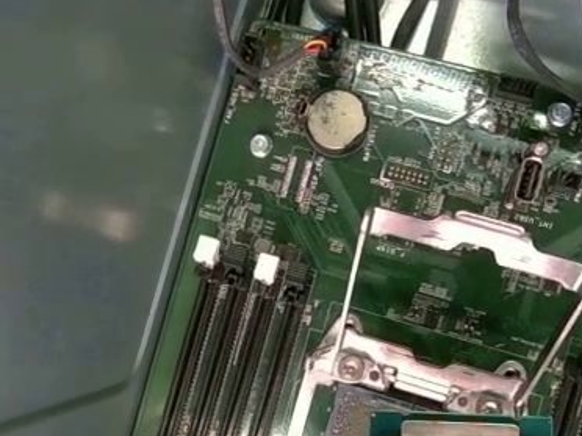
From the viewpoint of this photo, the cpu cover seen at (463, 232) is 15.3 centimeters away.
Between the spot at pixel (413, 382) and the spot at pixel (416, 3), the lens is nearest to the spot at pixel (413, 382).
The distance from the camera to the spot at pixel (531, 318) is 19.8 centimeters.
From where the picture was taken, the spot at pixel (543, 383) is about 19.4 centimeters away.
Checking the spot at pixel (86, 210) against the spot at pixel (169, 152), the farther from the camera turns out to be the spot at pixel (169, 152).
The z-distance from the camera to the spot at pixel (460, 433) is 15.3 centimeters.
